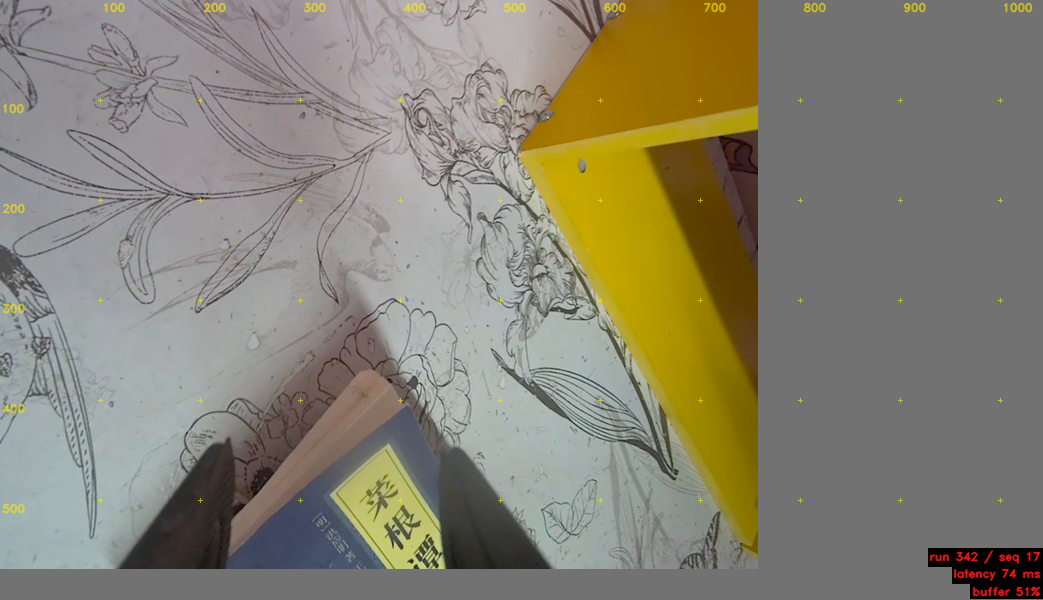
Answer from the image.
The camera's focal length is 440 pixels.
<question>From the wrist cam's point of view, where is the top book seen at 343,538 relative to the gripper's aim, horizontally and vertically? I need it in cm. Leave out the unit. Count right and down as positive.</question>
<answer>(+0.5, +10.6)</answer>
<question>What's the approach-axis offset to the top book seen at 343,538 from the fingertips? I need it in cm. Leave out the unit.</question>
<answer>4.8</answer>
